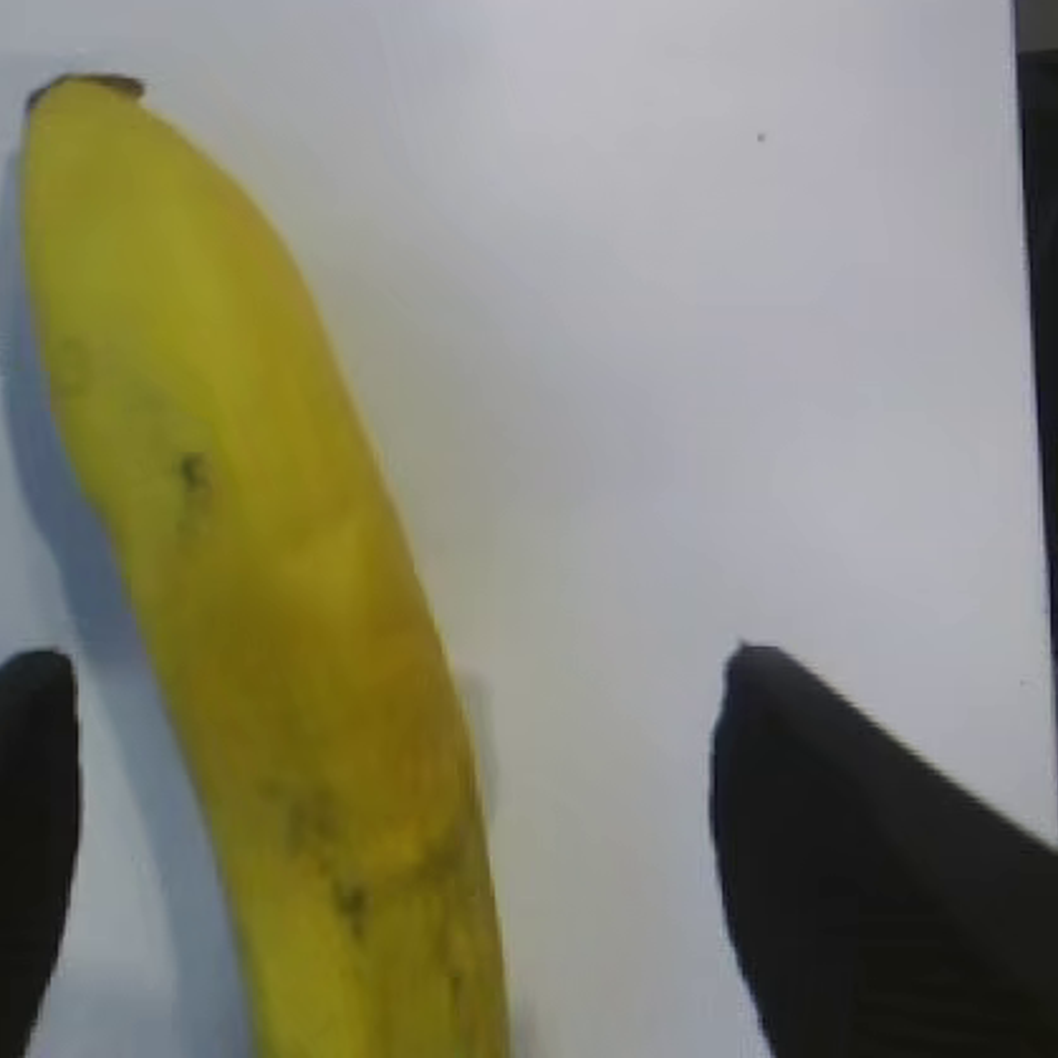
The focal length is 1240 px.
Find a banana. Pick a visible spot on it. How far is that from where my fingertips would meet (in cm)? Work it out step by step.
Where the fingertips would meet: at (403, 776), depth ≈ 12.0 cm
Banana: at (261, 602), depth ≈ 13.3 cm
Ahead = object depth - fingertip depth = 13.3 - 12.0 = 1.3 cm
Right of the fingertips ≈ -1.5 cm
Down from the fingertips ≈ -1.5 cm
Total distance = sqrt(ahead^2 + right^2 + down^2) = sqrt(1.3^2 + (-1.5)^2 + (-1.5)^2) = 2.5 cm
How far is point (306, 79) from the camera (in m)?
0.167
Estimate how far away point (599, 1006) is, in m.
0.180
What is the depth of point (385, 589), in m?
0.139
